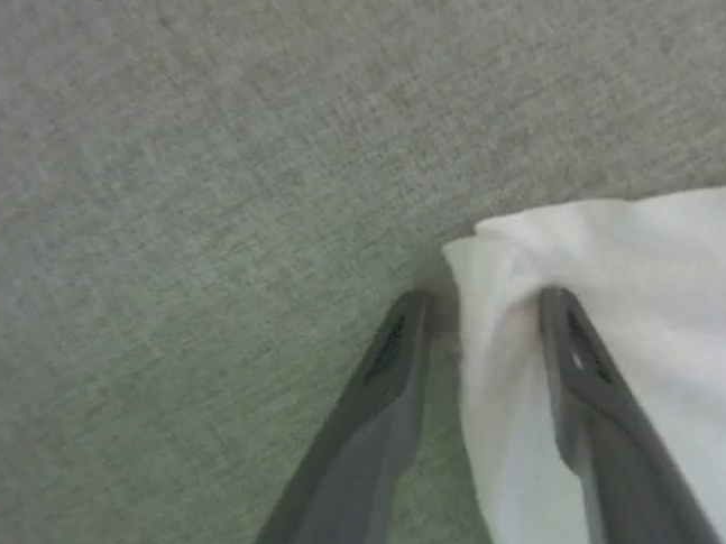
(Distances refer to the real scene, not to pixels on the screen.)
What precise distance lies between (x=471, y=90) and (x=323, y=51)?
22 mm

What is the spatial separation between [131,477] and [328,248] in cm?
4.9

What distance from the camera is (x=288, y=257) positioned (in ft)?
0.278

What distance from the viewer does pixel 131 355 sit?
91 mm

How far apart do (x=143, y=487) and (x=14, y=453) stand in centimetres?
2.2

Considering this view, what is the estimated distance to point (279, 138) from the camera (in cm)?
8.2

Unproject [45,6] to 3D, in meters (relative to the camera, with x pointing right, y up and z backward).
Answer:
(-0.045, 0.038, -0.086)

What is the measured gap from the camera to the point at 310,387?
0.285 feet

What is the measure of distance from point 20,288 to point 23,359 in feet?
0.037

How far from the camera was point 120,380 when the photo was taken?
3.63 inches

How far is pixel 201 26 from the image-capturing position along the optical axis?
0.081 m

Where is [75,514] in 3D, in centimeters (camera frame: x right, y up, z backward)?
(-4.7, -4.0, -9.8)

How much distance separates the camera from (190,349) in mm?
89

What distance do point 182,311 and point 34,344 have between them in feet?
0.082

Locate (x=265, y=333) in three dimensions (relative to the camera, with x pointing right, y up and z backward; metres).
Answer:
(-0.014, -0.009, -0.086)

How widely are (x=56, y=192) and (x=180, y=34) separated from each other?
0.099ft

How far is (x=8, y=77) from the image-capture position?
3.48 inches

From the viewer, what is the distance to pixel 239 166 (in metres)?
0.083
